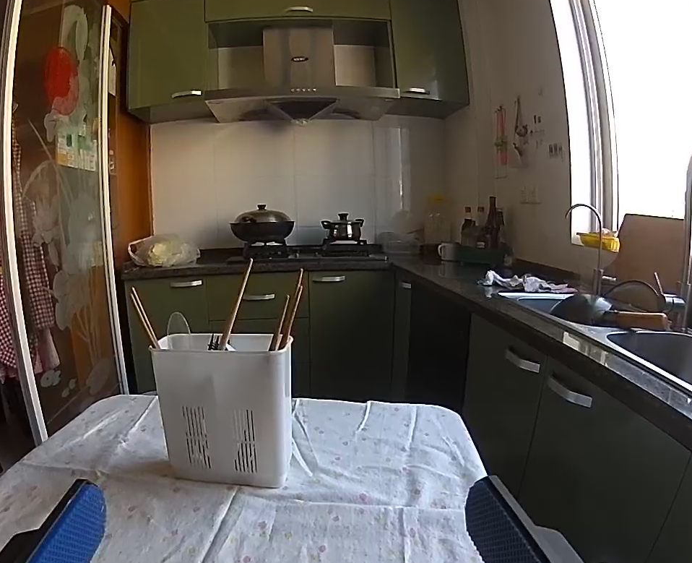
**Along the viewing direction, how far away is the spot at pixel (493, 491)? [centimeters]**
I'd estimate 9.7 cm.

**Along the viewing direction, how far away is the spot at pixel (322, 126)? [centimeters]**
I'd estimate 248.4 cm.

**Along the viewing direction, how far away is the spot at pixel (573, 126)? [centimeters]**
I'd estimate 149.5 cm.

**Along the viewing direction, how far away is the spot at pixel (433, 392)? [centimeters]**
I'd estimate 151.9 cm.

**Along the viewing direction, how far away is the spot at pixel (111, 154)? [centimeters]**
I'd estimate 189.8 cm.

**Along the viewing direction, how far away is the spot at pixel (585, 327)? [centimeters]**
I'd estimate 84.4 cm.

